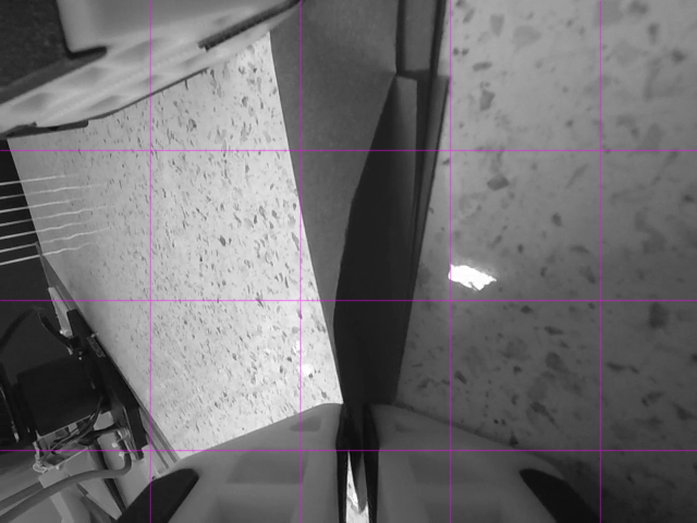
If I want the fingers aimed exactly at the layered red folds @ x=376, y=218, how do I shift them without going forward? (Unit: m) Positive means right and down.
+0.003, -0.046
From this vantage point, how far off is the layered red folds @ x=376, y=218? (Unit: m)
0.077
